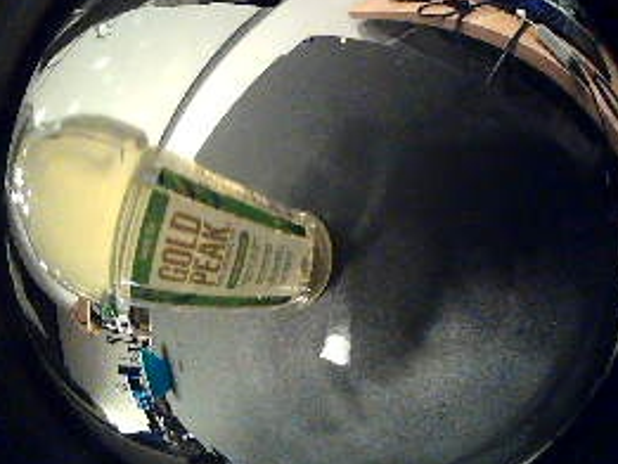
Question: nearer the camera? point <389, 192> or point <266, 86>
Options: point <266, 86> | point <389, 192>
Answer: point <389, 192>

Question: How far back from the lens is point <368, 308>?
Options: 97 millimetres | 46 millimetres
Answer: 97 millimetres

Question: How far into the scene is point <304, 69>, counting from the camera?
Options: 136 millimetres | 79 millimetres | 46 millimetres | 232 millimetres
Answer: 232 millimetres

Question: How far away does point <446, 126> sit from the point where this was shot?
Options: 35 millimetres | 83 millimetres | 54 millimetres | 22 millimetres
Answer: 83 millimetres

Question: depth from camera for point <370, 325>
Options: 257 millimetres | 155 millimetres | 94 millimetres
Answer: 94 millimetres

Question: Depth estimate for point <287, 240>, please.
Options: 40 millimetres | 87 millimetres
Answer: 87 millimetres

